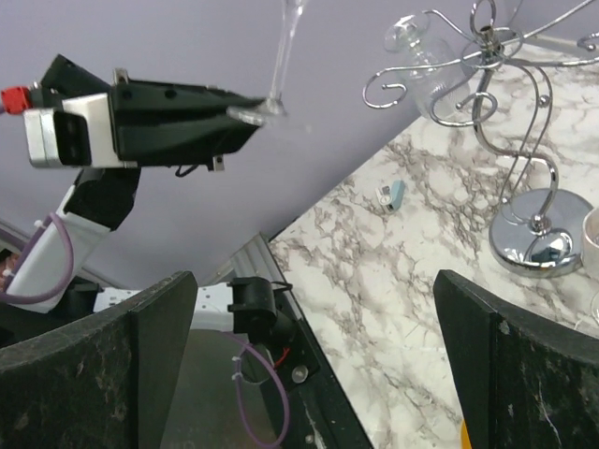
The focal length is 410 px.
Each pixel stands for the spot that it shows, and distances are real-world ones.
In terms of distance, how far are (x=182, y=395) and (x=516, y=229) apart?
66.2 centimetres

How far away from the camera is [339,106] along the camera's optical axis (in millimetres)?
850

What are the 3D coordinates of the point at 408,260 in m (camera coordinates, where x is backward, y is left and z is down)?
(-0.675, -0.185, 0.061)

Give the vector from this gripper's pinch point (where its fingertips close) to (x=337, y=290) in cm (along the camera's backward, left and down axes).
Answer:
(-57.8, -6.3, 9.9)

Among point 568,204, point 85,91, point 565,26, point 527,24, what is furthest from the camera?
point 527,24

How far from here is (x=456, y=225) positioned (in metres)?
0.659

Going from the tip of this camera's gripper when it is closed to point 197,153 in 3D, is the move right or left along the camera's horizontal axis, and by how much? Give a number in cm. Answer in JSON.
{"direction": "left", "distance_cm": 9.0}

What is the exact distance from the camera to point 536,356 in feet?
0.240

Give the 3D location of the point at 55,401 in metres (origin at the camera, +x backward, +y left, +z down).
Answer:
(-0.077, 0.044, 0.032)

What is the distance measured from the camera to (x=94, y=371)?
8.9cm

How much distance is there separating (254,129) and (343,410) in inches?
17.35

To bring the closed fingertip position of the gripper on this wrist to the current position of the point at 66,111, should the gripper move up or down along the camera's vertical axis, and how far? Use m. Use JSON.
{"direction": "up", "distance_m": 0.104}

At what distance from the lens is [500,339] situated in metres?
0.089

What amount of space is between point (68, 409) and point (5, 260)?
2.528 m

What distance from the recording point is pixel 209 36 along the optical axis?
0.699m

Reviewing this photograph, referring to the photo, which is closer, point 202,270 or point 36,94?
point 36,94

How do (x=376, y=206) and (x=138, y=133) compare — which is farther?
(x=376, y=206)

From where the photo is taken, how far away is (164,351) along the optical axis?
12.4 cm

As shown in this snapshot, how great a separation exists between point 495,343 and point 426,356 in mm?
514

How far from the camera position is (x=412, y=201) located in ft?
2.450

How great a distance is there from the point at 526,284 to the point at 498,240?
3.00 inches

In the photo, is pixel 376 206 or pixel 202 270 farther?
pixel 202 270

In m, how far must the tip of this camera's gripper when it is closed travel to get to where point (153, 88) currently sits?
0.254

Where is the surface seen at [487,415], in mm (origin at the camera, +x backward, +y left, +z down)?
(-97, -47, 48)

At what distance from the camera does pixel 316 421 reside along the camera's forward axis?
0.599m

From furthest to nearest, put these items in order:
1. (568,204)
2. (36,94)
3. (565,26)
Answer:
(565,26), (568,204), (36,94)

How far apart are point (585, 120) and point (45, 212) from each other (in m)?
0.948
